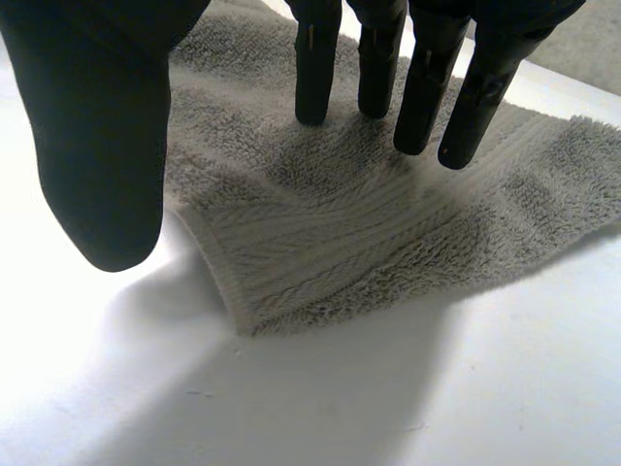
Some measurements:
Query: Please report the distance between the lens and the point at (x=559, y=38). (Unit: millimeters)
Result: 607 millimeters
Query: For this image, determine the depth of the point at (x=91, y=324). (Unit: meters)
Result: 0.184 meters
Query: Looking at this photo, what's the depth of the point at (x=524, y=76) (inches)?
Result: 22.9 inches
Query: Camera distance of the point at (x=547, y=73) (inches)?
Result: 24.0 inches
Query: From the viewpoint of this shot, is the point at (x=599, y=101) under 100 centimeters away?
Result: Yes
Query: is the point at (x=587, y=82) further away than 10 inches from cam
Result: Yes
